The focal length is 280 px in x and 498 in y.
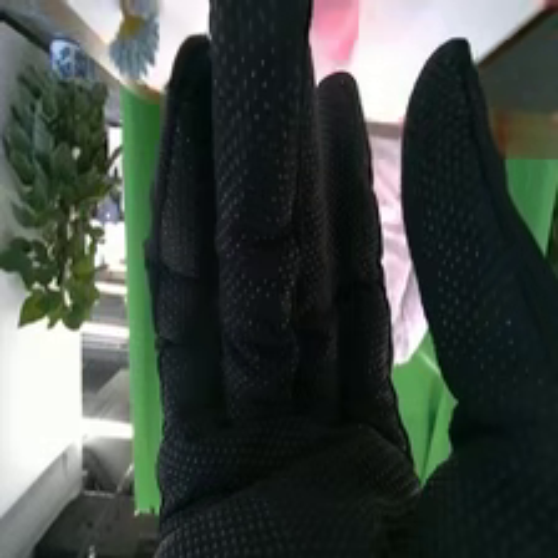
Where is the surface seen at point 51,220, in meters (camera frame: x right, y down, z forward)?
(-1.918, -0.264, 2.321)

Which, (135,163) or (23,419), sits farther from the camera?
(23,419)

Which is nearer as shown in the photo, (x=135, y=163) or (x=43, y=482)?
(x=135, y=163)

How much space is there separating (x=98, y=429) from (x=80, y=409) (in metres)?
0.238

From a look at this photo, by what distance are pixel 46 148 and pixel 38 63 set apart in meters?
0.501

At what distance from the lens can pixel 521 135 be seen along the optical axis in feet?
1.020

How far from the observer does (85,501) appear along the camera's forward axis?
2.884 meters

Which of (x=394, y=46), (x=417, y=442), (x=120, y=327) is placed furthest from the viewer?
(x=120, y=327)

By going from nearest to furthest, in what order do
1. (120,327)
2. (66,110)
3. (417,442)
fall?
(417,442) → (66,110) → (120,327)

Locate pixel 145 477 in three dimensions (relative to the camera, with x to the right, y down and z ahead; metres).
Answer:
(-0.682, 0.566, 1.406)

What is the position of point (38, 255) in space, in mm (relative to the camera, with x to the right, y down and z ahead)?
(-2009, -100, 2307)

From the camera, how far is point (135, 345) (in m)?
1.339

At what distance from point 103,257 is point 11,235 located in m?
1.101

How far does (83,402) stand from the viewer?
10.747 feet

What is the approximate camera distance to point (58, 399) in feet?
9.212

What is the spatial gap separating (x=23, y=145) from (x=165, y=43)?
279.5 centimetres

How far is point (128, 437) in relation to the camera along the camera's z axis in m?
3.181

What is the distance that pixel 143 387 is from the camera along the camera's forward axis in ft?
4.452

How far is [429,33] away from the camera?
7.28 inches

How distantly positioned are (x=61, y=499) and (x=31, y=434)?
2.069 ft

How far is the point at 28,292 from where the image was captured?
2.357 meters

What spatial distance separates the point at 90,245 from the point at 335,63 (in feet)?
10.081

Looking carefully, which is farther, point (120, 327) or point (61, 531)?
point (120, 327)
